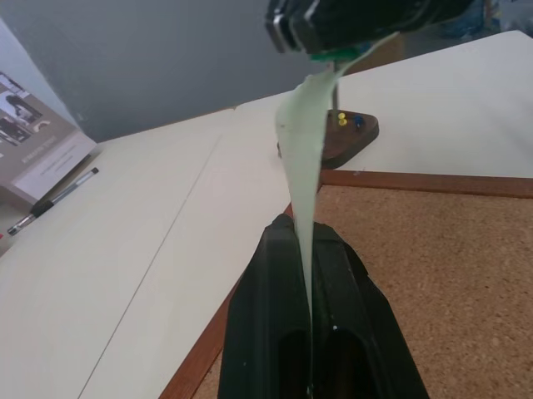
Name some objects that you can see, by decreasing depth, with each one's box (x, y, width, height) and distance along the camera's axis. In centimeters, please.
1. gray printed booklet: [0, 71, 96, 140]; 60.8 cm
2. black pen: [7, 168, 92, 68]; 55.3 cm
3. blue push pin: [355, 115, 10, 12]; 34.0 cm
4. dark wooden base: [321, 110, 58, 60]; 31.9 cm
5. cork board: [161, 170, 372, 229]; 18.4 cm

